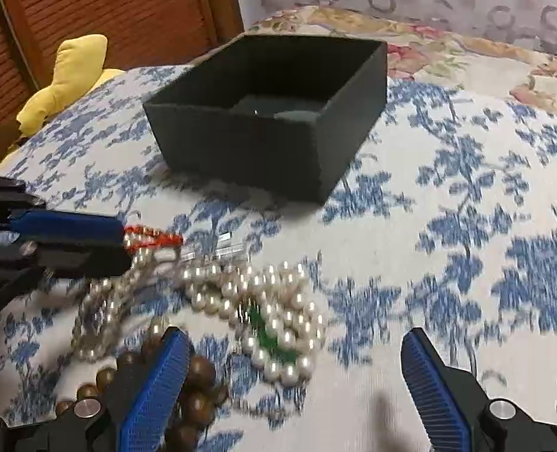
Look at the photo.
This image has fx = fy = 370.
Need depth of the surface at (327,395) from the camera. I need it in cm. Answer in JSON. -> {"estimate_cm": 14.0}
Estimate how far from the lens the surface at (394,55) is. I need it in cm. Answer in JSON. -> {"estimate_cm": 101.0}
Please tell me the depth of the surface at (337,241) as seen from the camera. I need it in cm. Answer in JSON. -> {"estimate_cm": 19.5}
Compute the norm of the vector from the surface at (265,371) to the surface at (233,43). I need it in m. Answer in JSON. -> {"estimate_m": 0.258}
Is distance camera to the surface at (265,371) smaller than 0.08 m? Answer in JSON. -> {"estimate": false}
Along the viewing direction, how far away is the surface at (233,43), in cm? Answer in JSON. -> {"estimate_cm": 28.5}
